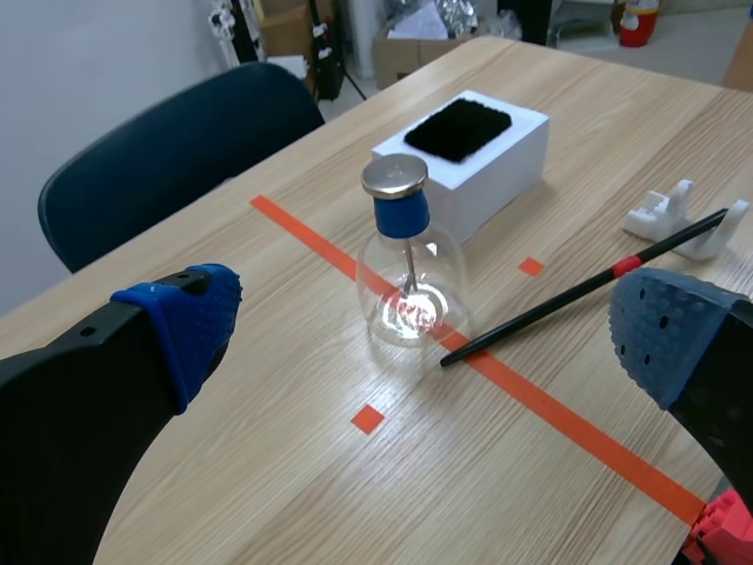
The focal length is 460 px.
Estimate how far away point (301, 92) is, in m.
0.735
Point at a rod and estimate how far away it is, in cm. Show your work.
Pixel: (553, 305)
Endpoints: (440, 363), (726, 213)
Size in pixels = √((726 − 440)² + (363 − 213)²) = 323 px
True size ≈ 29.4 cm
Distance from the camera = focal length × true size / size in pixels = 460 × 29.4 / 323 = 41.9 cm
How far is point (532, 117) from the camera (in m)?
0.486
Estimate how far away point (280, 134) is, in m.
0.712
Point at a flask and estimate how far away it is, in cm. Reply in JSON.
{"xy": [406, 293], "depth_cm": 36.2}
